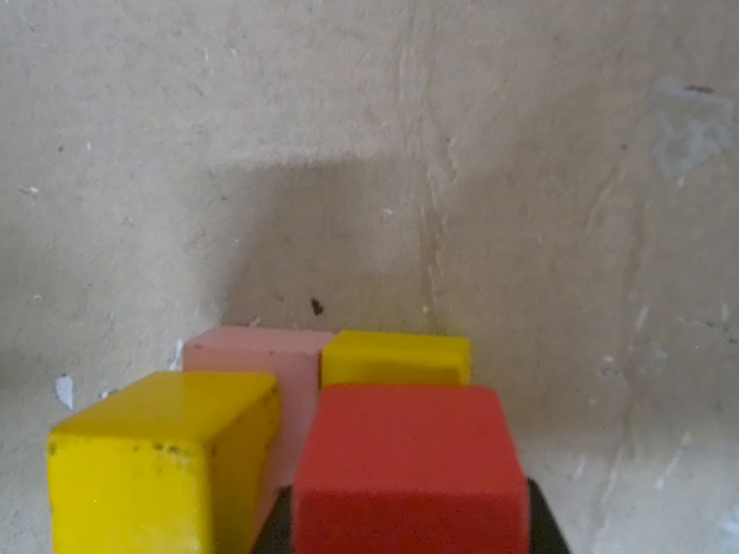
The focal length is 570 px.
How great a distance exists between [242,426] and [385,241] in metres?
0.045

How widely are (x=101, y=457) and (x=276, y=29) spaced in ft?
0.276

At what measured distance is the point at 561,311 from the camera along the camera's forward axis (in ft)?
0.382

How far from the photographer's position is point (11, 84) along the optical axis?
0.141m

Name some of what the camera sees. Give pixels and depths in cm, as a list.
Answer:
- red block [411, 439]: 8.7 cm

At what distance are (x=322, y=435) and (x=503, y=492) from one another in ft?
0.090

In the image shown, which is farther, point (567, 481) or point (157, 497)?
point (567, 481)

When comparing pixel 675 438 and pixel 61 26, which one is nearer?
pixel 675 438

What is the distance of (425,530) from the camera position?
0.247 ft

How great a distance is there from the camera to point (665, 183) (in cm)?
10.8

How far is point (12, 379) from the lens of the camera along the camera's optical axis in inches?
6.02

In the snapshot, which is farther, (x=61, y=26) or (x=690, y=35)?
(x=61, y=26)

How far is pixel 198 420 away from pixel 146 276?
5.3 cm

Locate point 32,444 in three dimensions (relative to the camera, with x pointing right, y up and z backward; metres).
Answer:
(-0.084, -0.038, -0.154)

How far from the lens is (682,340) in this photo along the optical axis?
11.1cm

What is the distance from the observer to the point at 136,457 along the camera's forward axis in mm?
93

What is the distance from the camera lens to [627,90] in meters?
0.107

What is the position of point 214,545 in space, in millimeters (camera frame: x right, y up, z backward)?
(-23, -37, -94)
